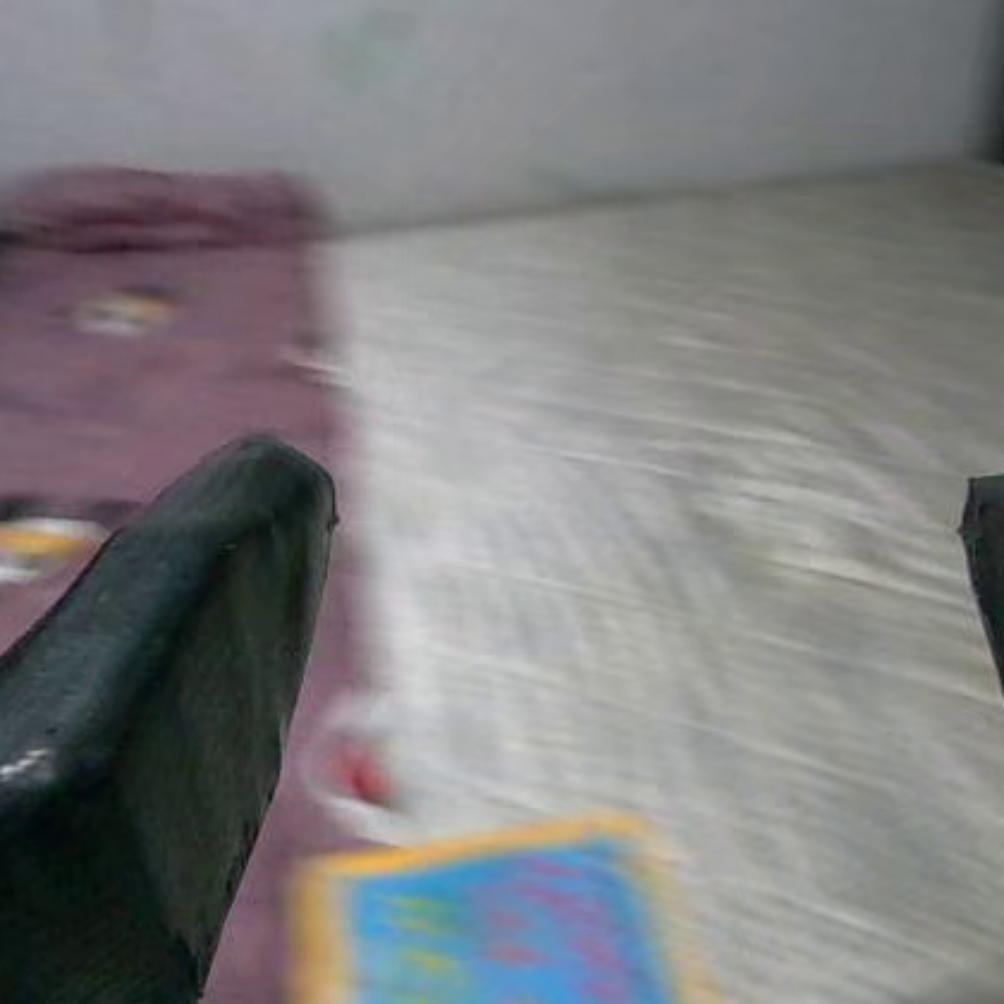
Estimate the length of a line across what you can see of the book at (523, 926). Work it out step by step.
True size ≈ 18.8 cm
Opposite edges: (290, 926), (670, 926)
Apparent size = 670 − 290 = 380 px
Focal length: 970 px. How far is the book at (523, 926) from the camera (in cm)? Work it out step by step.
Distance = focal length × true size / apparent size = 970 × 18.8 / 380 = 48.0 cm
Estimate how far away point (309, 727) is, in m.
0.580
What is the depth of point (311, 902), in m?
0.487
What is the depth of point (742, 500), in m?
0.815
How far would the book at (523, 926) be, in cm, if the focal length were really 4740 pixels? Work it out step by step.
Distance = focal length × true size / apparent size = 4740 × 18.8 / 380 = 234.5 cm
